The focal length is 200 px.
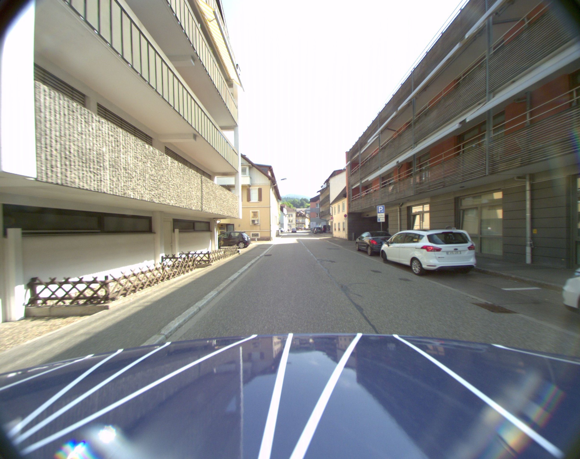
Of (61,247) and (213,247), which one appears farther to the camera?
(213,247)

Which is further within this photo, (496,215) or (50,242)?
(496,215)

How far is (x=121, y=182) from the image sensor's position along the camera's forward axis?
4.05m

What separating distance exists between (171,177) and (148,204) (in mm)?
1266

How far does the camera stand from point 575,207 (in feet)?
20.8

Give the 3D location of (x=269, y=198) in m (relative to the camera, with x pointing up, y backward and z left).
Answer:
(4.38, -27.11, 2.92)

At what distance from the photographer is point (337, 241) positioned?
24394 millimetres

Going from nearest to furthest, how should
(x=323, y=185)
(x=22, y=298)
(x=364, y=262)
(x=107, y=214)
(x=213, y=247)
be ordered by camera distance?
1. (x=22, y=298)
2. (x=107, y=214)
3. (x=364, y=262)
4. (x=213, y=247)
5. (x=323, y=185)

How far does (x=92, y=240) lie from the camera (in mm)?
5210

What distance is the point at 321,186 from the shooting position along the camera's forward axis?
48.9m

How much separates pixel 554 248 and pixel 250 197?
25.3m

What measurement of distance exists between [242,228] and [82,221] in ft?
73.2

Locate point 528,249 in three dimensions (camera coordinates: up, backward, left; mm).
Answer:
(-633, -7304, -8510)

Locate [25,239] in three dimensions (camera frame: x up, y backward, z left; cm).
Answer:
(-14, -392, 511)

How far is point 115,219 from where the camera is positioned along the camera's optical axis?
5.89m

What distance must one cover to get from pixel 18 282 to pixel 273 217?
86.7 ft

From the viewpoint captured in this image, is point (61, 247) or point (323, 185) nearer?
point (61, 247)

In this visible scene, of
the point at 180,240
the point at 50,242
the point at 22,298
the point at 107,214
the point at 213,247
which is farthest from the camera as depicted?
the point at 213,247

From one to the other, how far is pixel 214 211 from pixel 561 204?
12.1m

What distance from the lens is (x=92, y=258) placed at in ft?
16.9

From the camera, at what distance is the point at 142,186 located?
459 cm

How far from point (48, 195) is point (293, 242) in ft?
71.9

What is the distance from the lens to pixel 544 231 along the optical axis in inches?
274
